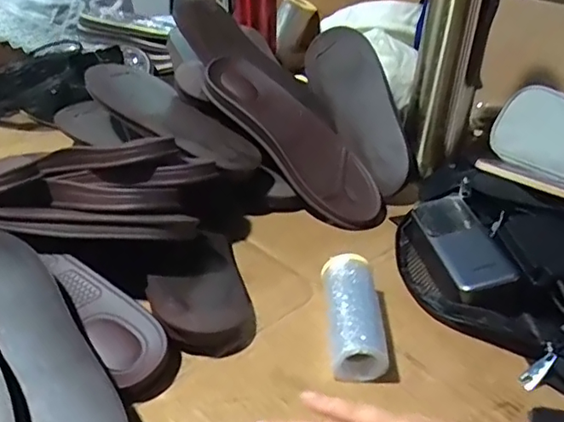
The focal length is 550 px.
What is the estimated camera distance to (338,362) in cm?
41.6

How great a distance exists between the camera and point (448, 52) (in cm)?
64.9

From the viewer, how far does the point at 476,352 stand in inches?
18.29

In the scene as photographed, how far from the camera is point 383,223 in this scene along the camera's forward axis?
63.1 cm

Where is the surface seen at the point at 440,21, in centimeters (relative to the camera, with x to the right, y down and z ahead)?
(18.3, -22.0, 63.6)

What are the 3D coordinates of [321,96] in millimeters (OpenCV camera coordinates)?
(52, -151, 721)

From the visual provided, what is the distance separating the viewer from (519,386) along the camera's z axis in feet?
1.43

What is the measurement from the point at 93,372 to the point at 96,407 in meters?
0.03

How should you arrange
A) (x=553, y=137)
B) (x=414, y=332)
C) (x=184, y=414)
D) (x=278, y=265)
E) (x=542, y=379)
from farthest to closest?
1. (x=553, y=137)
2. (x=278, y=265)
3. (x=414, y=332)
4. (x=542, y=379)
5. (x=184, y=414)

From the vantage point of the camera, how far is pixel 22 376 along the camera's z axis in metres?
0.36

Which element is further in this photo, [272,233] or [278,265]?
[272,233]

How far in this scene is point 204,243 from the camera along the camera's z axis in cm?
53.6

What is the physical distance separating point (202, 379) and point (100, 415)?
3.50 inches

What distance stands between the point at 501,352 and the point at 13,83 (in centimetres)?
71.4

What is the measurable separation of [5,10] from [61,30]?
0.10m

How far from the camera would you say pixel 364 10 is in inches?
31.37

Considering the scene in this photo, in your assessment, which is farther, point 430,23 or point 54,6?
point 54,6

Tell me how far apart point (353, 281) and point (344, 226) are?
14.9 cm

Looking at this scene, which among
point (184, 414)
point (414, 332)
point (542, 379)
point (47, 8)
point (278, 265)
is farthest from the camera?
point (47, 8)

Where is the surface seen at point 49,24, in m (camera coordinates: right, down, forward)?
(-0.444, -0.357, 1.047)

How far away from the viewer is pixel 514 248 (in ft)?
1.60

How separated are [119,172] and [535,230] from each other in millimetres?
400
